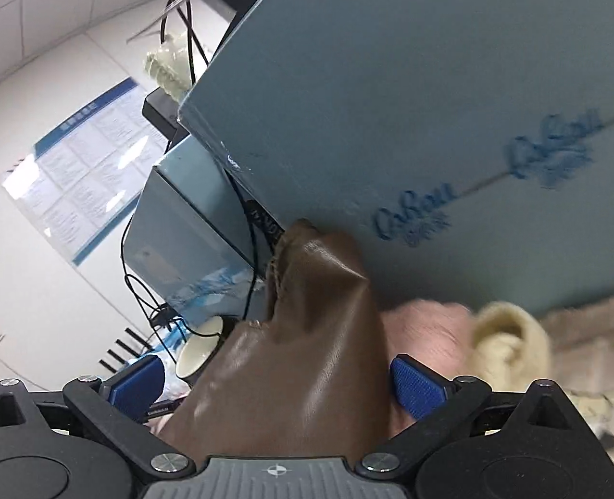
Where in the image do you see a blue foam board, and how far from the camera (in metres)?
[431, 121], 0.147 metres

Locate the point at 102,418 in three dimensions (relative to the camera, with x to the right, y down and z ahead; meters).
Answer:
(-0.045, 0.037, 0.063)

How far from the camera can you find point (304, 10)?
0.14 meters

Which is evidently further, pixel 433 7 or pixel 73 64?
pixel 73 64

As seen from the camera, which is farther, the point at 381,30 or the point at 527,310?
the point at 527,310

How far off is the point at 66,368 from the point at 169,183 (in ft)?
6.56

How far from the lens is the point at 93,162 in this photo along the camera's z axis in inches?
76.64

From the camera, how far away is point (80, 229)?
184.3 centimetres

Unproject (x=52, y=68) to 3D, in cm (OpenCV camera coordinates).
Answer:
(-176.6, -133.8, 184.0)

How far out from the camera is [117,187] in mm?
2008

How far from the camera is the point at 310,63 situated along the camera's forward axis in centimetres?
15.3

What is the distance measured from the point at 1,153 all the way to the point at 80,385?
8.187ft

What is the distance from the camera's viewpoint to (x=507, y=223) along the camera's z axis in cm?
15.9

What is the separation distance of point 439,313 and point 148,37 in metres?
3.05

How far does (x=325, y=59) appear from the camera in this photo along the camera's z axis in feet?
0.49

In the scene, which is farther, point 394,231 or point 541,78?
point 394,231

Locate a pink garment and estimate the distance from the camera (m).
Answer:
[431,332], 0.160 m

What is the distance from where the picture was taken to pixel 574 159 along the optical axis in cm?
12.3

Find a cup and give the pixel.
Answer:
(200, 352)

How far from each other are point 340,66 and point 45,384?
7.302 ft
